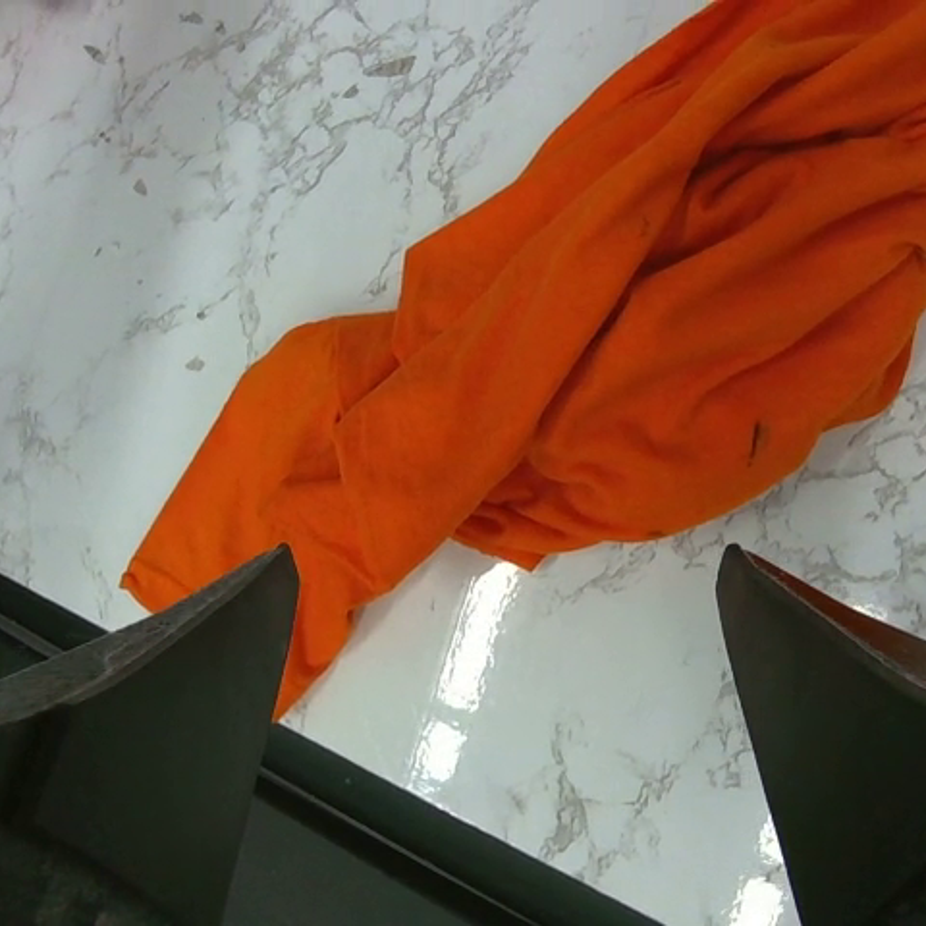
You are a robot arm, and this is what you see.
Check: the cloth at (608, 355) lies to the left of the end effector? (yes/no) no
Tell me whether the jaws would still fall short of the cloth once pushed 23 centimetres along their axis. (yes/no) no
